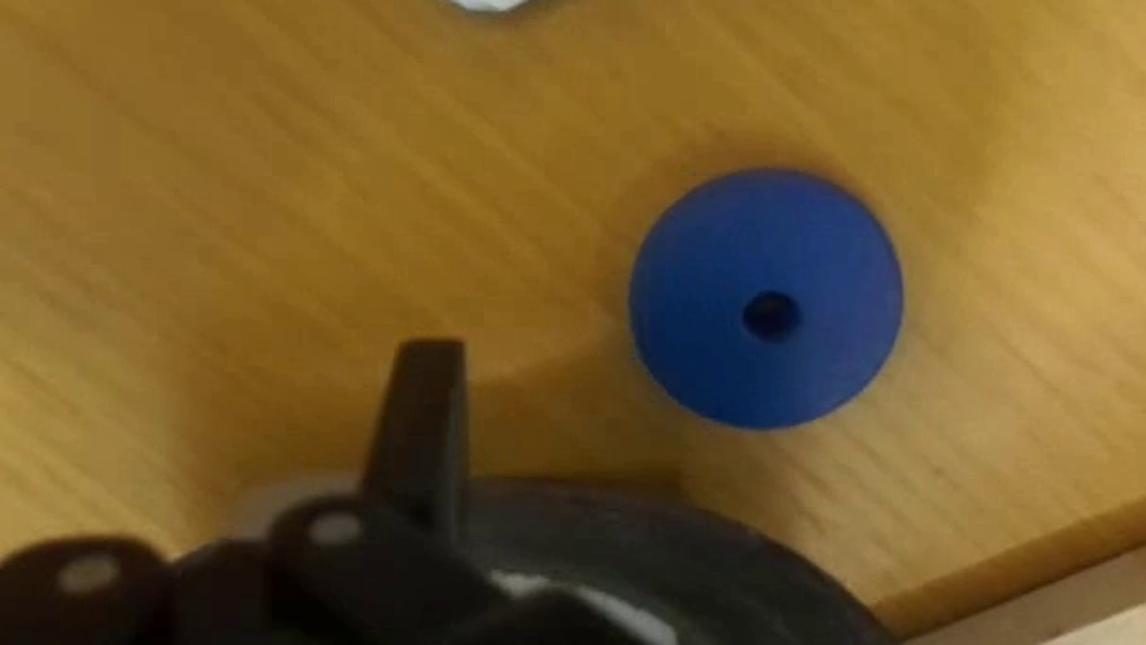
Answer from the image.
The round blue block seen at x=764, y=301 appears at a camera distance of 20 cm.
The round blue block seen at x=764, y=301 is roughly 4 cm across.
